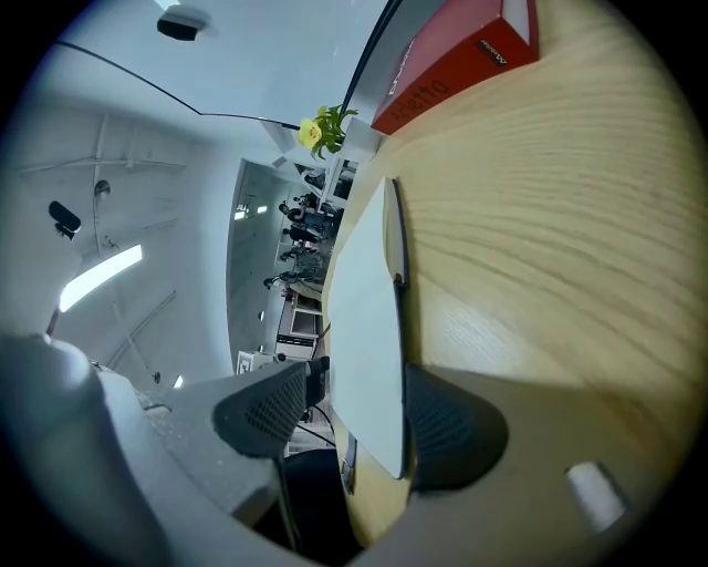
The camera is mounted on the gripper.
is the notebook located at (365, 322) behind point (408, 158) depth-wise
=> nope
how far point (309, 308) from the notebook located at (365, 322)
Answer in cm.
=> 409.2cm
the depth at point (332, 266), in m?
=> 0.506m
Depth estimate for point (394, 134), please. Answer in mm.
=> 217mm
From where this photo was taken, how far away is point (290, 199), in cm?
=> 431.0cm
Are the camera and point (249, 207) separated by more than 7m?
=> nope
